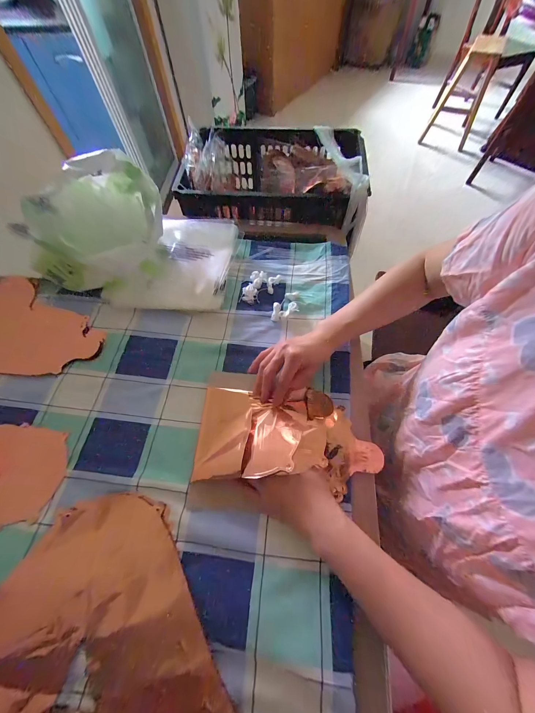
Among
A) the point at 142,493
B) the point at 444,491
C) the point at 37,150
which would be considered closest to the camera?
the point at 444,491

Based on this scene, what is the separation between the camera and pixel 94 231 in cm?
45.6

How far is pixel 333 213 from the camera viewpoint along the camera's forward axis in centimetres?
58.6

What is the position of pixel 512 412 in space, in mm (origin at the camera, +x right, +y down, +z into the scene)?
(216, 50, 222)

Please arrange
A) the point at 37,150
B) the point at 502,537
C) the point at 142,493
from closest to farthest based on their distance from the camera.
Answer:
the point at 502,537, the point at 142,493, the point at 37,150

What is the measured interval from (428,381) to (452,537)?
170mm

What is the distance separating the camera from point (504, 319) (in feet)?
0.813

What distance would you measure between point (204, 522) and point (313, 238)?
62.3 centimetres

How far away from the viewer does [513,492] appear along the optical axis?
214 mm

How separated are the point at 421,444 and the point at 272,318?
11.57 inches

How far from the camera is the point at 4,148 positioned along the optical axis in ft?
3.263

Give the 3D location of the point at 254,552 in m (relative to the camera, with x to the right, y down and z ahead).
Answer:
(-0.016, 0.235, 0.301)

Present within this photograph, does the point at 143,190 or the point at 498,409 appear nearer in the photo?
the point at 498,409

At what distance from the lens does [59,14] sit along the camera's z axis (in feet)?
4.316

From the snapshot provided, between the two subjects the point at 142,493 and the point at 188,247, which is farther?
the point at 188,247

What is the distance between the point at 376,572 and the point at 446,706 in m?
0.089

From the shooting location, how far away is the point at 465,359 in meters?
0.275

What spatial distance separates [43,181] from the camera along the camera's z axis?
43.96 inches

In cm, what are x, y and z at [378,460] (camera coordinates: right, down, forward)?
(15.0, 14.1, 34.0)

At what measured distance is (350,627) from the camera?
0.257 m

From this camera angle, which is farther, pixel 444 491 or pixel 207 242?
pixel 207 242

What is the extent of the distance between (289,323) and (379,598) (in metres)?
0.371

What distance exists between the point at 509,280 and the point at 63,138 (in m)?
1.558
